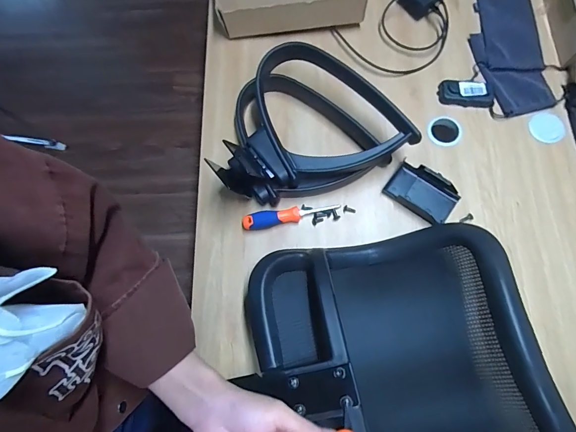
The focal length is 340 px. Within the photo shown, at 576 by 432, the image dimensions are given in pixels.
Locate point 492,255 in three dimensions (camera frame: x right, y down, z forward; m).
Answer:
(0.308, 0.060, 0.509)

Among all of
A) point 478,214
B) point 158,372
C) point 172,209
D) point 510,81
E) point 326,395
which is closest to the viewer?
point 158,372

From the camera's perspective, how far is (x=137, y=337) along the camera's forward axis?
33.7cm

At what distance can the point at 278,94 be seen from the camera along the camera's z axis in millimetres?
721

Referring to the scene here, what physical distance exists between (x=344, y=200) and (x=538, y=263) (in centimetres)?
36.4

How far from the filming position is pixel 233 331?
60.6 centimetres

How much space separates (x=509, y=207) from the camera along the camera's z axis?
0.643 m

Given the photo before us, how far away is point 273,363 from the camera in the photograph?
486 millimetres

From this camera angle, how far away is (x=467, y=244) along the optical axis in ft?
1.732

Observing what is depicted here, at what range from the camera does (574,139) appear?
676mm

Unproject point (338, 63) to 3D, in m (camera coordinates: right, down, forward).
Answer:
(0.094, -0.285, 0.631)

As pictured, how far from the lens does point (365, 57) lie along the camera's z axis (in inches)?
29.55

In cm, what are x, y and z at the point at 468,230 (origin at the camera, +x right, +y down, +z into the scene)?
(28.0, 2.2, 52.3)

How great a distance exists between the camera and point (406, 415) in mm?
622

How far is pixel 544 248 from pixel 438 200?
20.3 centimetres

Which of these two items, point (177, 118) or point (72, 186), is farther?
point (177, 118)

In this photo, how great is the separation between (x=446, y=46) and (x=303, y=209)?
0.492m

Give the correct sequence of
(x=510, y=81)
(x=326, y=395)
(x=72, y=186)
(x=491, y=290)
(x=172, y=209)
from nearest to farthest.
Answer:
(x=72, y=186)
(x=326, y=395)
(x=491, y=290)
(x=510, y=81)
(x=172, y=209)

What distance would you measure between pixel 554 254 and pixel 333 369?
47.5 centimetres

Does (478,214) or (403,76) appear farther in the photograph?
(403,76)

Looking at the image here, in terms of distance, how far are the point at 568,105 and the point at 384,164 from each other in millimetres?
411

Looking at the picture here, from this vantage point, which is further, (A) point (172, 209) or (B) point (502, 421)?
(A) point (172, 209)

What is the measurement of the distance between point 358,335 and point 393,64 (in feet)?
1.903
